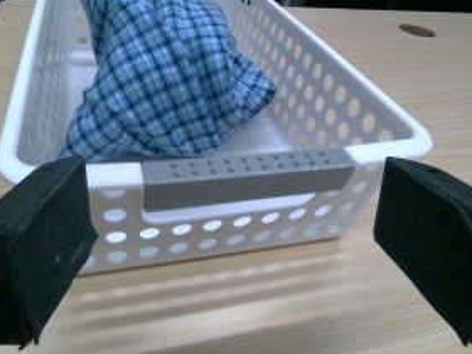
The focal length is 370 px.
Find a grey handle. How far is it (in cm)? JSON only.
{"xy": [186, 182], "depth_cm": 12.1}
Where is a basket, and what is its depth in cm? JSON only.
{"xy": [280, 189], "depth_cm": 13.5}
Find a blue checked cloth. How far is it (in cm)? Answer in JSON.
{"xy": [177, 90], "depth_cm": 18.6}
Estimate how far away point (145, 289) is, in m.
0.17
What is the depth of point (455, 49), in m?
0.47
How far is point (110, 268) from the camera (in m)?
0.17
